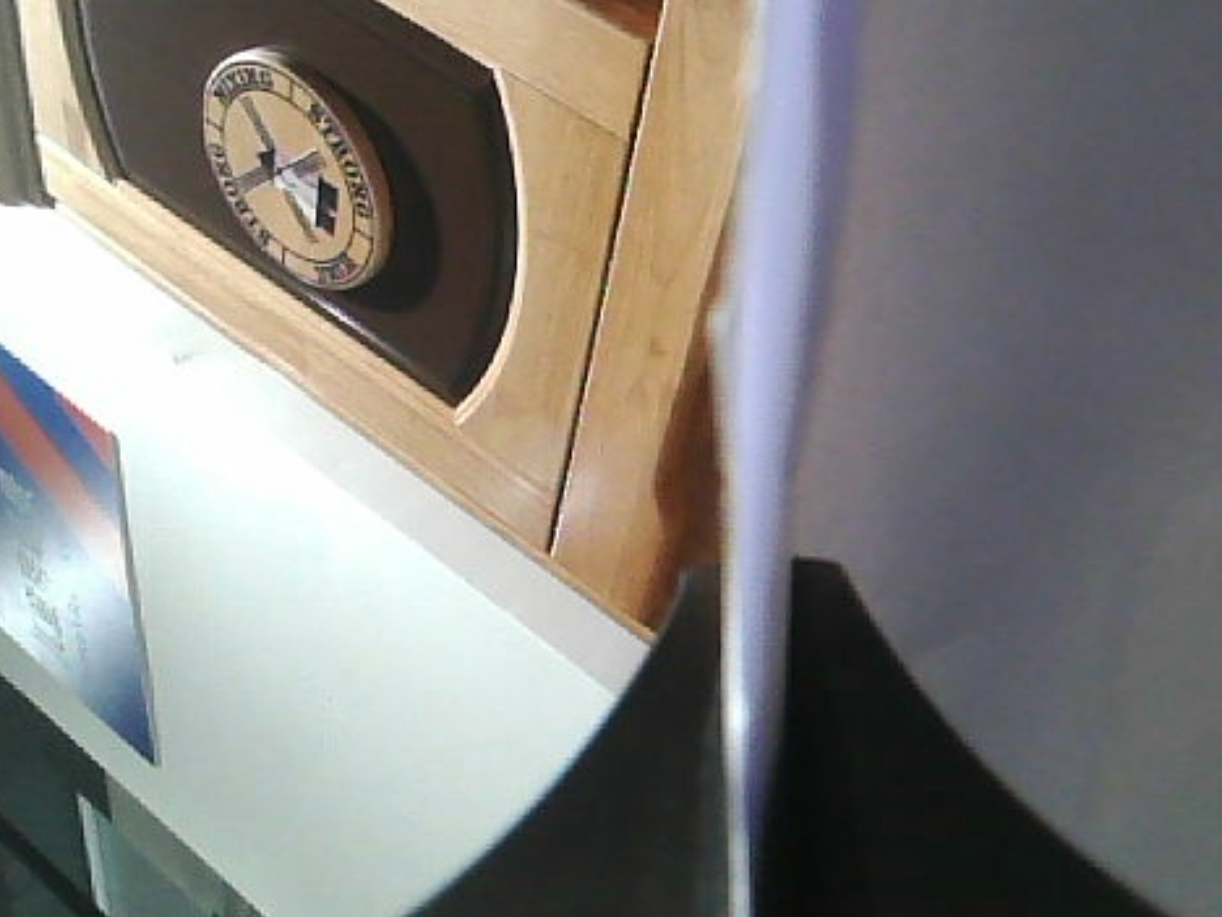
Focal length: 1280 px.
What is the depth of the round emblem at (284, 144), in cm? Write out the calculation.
True size ≈ 17.2 cm
Edge pixels: (238, 52), (355, 286)
Apparent size = √((355 - 238)² + (286 - 52)²) = 262 px
Depth = focal length × true size / apparent size = 1280 × 17.2 / 262 = 84.0 cm
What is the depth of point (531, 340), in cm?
84.8
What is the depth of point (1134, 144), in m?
0.137
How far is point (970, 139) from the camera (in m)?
0.176
